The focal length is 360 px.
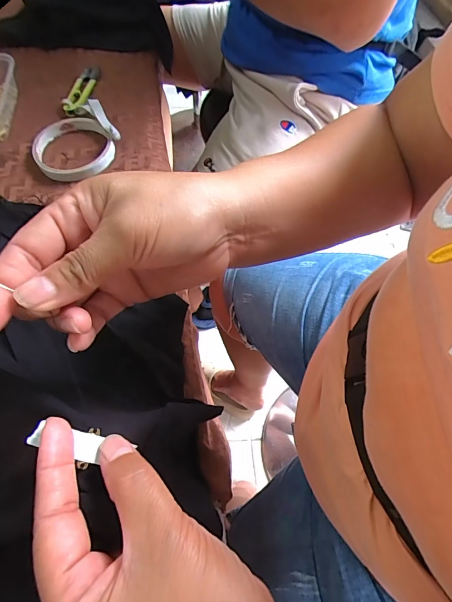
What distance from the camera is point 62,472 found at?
15.2cm

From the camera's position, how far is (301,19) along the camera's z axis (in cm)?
43.6

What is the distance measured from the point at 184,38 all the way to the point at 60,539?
0.928 meters

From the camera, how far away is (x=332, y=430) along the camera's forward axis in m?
0.265

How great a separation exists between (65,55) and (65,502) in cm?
56.2

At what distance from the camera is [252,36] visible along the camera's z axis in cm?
59.5

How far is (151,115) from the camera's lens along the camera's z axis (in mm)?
426

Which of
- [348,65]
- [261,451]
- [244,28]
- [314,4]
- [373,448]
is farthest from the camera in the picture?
[261,451]

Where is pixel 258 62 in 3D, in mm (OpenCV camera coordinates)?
(55, -404, 601)

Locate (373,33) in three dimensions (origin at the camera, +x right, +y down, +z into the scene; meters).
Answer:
(0.182, -0.331, 0.439)

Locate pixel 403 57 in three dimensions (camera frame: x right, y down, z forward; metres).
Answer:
(0.306, -0.421, 0.614)

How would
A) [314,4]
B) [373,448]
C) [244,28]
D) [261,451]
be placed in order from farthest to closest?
1. [261,451]
2. [244,28]
3. [314,4]
4. [373,448]

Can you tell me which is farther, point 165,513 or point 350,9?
point 350,9

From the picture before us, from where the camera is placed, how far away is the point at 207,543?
0.450 feet

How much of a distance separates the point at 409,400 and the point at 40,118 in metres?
0.473

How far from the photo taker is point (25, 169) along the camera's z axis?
15.02 inches

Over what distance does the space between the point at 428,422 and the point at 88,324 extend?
17.7 centimetres

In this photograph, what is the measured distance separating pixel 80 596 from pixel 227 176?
192 mm

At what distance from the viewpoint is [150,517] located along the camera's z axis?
0.453ft

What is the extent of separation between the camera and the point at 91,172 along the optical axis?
36.8 centimetres

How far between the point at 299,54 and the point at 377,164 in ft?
1.364

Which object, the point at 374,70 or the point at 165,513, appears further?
the point at 374,70

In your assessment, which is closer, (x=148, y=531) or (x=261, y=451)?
(x=148, y=531)
